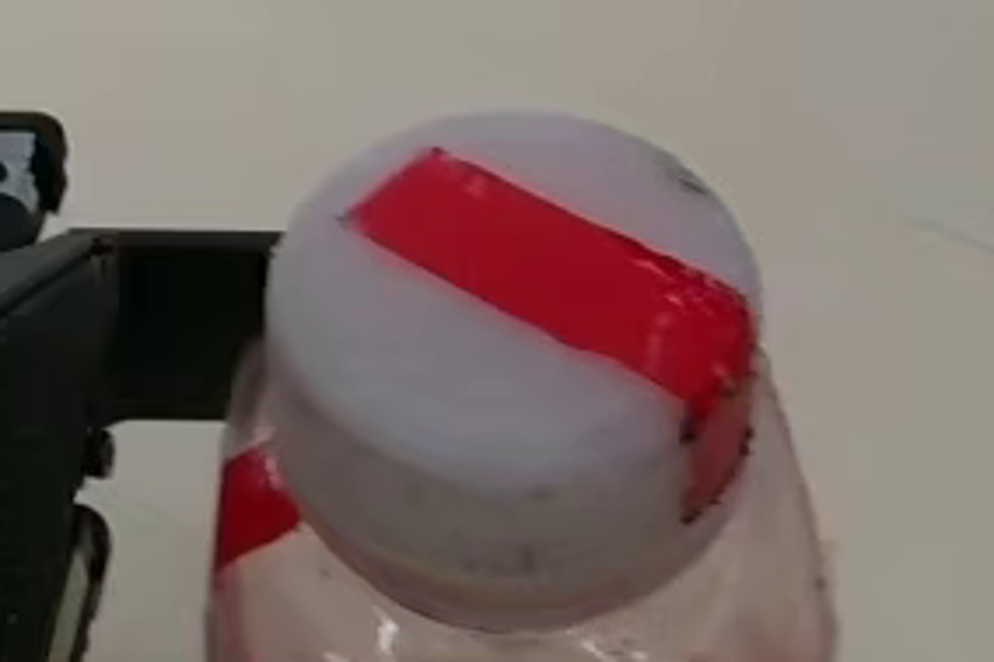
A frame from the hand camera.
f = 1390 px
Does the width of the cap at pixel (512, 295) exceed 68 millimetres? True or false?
False.
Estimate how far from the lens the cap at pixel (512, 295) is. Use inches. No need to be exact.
4 inches.
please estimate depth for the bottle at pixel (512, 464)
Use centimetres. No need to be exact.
9 centimetres.
